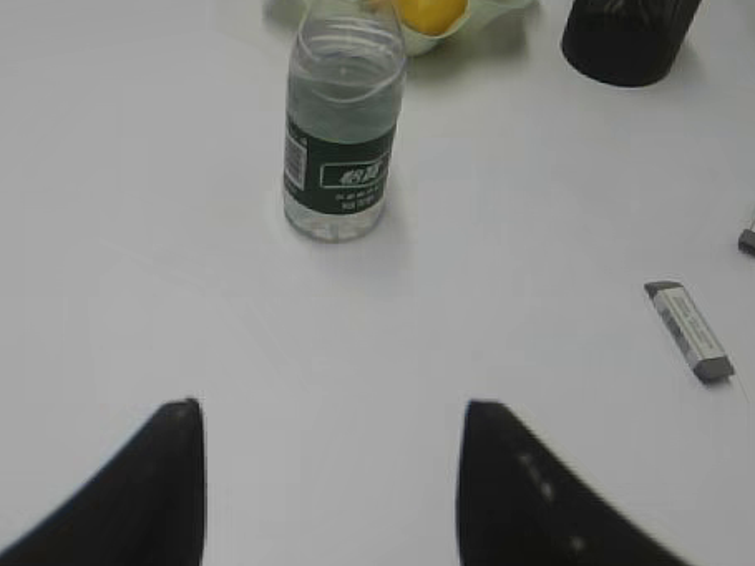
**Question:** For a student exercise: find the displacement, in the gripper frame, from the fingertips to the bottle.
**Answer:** 1.1 cm right, 0.5 cm up and 28.5 cm forward.

